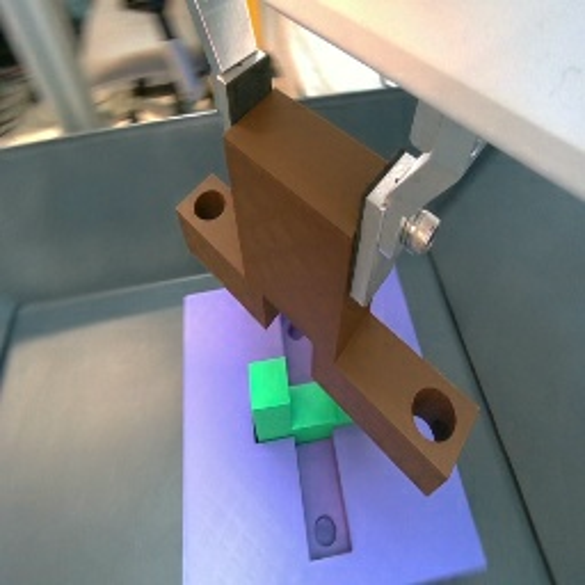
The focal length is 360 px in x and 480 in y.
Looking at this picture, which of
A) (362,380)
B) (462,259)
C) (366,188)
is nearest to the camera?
(366,188)

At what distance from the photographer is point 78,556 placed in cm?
32.3

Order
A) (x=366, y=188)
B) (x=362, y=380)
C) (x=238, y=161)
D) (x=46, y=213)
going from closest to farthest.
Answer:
(x=366, y=188)
(x=238, y=161)
(x=362, y=380)
(x=46, y=213)

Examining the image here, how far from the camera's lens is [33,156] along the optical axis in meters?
0.345

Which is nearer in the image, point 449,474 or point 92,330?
point 449,474

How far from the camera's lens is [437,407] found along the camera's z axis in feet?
0.581

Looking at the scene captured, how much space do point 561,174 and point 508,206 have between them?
38.7cm

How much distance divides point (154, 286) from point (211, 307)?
4.71 inches

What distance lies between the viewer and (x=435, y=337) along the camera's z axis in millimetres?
412

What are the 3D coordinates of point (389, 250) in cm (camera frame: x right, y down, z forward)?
(3.3, -1.0, 11.3)

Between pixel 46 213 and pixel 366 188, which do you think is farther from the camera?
pixel 46 213

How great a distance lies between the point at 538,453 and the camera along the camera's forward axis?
1.068 feet

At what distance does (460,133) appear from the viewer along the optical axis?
3.36 inches

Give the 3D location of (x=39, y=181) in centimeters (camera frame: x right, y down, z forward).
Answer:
(-25.1, -8.5, 36.0)

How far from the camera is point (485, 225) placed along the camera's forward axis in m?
0.404

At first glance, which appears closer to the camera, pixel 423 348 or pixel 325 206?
pixel 325 206

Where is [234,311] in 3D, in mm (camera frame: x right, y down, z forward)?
(-54, 15, 371)

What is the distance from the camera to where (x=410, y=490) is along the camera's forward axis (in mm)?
291

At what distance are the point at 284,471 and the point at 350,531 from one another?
63mm

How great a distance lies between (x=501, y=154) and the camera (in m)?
0.407

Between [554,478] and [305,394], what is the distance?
0.228m

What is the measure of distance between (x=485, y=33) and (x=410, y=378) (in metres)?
0.129

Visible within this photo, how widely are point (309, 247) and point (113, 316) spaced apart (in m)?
0.374
